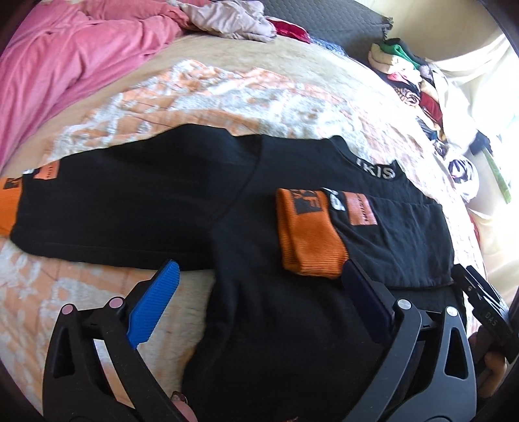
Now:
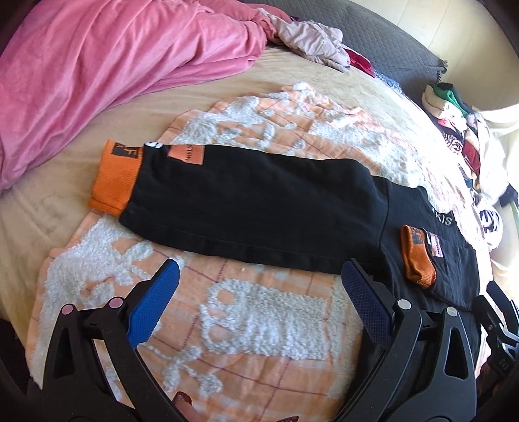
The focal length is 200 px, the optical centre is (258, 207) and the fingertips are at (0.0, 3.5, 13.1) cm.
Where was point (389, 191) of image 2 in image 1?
[263, 148]
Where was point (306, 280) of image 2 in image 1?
[119, 277]
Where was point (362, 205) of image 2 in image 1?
[196, 175]
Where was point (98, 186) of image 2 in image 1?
out of view
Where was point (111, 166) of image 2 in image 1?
[3, 198]
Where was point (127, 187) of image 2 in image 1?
[13, 212]
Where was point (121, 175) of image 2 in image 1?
[9, 203]
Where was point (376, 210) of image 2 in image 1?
[219, 178]
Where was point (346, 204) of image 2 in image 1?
[172, 180]
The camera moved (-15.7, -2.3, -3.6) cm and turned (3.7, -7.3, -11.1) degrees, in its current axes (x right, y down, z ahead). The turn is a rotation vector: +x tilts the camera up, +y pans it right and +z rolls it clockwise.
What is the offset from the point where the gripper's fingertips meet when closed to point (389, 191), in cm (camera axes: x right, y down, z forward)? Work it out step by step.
Match in image 1: (263, 148)
Lens distortion: too large to triangulate
Depth ≈ 26.3 cm
Right of the camera ≈ 20.3 cm
Down from the camera ≈ -2.5 cm
Offset = (right, down, depth) - fingertips = (20.3, -2.5, 26.3) - (0.0, 3.5, 13.1) = (20.3, -6.0, 13.2) cm
Would the fingertips close on that exact spot? no
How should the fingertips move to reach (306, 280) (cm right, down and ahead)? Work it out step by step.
Match in image 1: (119, 277)
Lens distortion: too large to triangulate
Depth ≈ 17.9 cm
Right of the camera ≈ 4.5 cm
Down from the camera ≈ 7.1 cm
Offset = (right, down, depth) - fingertips = (4.5, 7.1, 17.9) - (0.0, 3.5, 13.1) = (4.5, 3.6, 4.8) cm
Would the fingertips close on that exact spot? no
